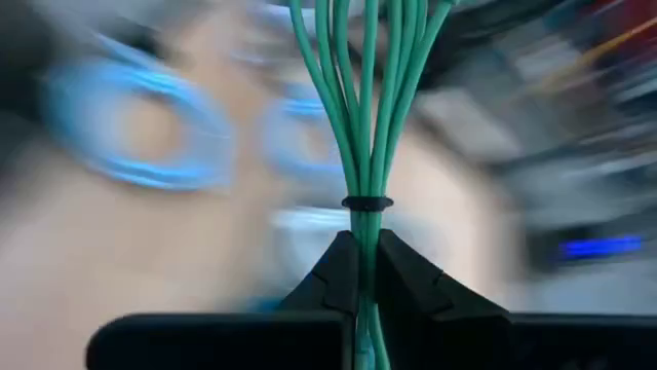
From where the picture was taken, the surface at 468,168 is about 73 centimeters away.
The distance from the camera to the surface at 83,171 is 29 centimeters.
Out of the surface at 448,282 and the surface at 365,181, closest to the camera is the surface at 448,282.
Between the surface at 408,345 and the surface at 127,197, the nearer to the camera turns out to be the surface at 408,345.
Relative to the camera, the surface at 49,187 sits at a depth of 27 centimeters.
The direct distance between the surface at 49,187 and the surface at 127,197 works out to 6 centimeters.
